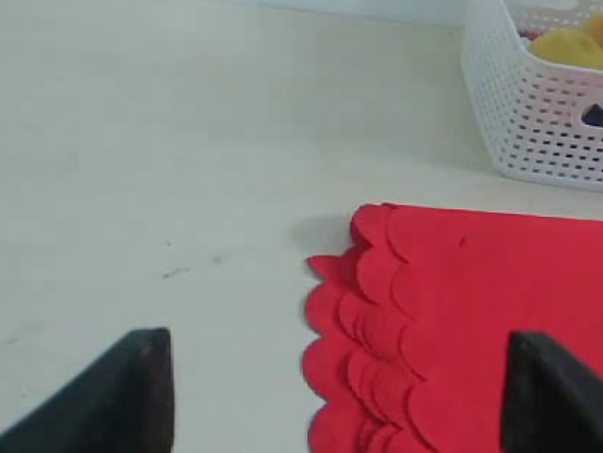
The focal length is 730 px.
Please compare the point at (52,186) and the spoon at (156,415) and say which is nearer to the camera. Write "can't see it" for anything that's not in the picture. can't see it
Find the cloth. Give the pixel, then the depth in centimeters. Write "can't see it" for anything that's not in the picture. (548,354), 10.5 centimeters
